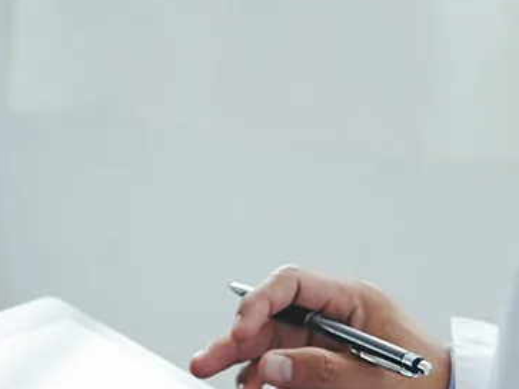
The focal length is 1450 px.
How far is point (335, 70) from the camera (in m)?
1.034
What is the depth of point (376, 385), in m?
0.758
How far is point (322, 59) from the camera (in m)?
1.036
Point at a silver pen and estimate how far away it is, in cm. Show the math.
Location: (352, 339)
Endpoints: (229, 285), (432, 372)
Size in pixels = √((432 − 229)² + (372 − 285)²) = 221 px
True size ≈ 10.8 cm
Depth = focal length × true size / size in pixels = 1450 × 10.8 / 221 = 70.9 cm
